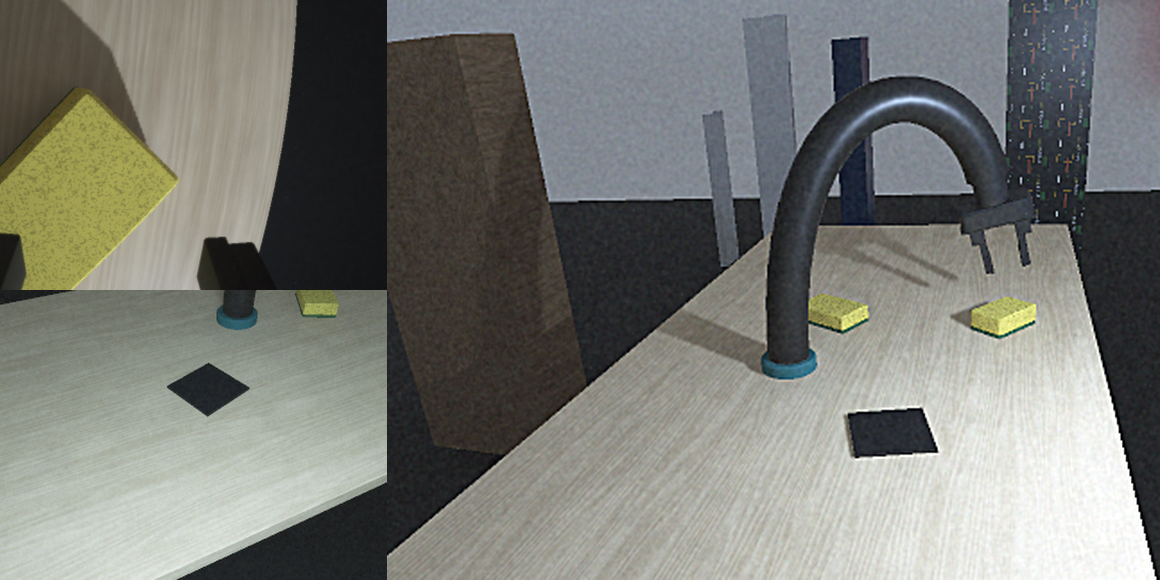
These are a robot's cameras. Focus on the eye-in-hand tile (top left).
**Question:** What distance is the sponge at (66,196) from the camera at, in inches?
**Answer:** Approx. 6 inches.

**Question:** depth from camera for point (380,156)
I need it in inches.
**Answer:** Approx. 55 inches.

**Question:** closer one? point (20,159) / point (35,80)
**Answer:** Point (20,159).

